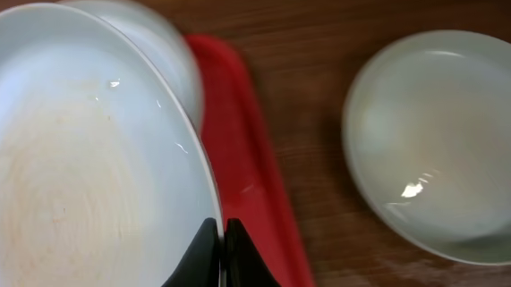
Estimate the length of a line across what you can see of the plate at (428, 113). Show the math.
Real size ≈ 18.3 cm
Opposite edges: (427, 33), (427, 249)
Size in pixels = 249 - 33 = 216 px
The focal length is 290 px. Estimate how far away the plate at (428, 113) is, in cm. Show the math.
Distance = focal length · real size / size in pixels = 290 · 18.3 / 216 = 24.6 cm
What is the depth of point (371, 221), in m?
0.237
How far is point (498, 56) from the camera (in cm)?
25.2
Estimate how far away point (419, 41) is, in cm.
25.8
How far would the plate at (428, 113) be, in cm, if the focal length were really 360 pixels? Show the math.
Distance = focal length · real size / size in pixels = 360 · 18.3 / 216 = 30.5 cm
